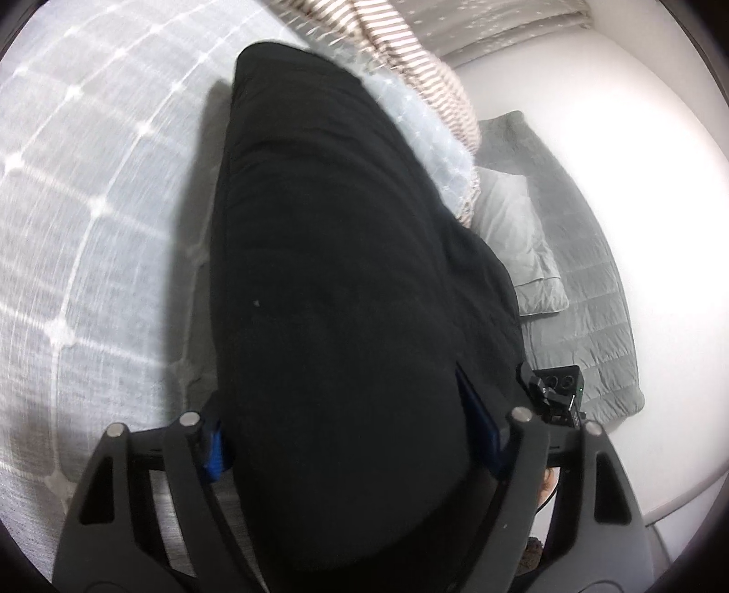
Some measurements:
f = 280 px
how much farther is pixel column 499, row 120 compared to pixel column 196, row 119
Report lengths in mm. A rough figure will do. 1108 mm.
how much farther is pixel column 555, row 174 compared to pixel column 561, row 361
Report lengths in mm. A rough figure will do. 223 mm.
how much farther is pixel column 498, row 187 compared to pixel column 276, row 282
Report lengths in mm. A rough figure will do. 866 mm.
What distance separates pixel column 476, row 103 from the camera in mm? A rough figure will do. 1448 mm.
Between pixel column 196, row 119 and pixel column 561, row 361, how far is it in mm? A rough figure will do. 1188 mm.
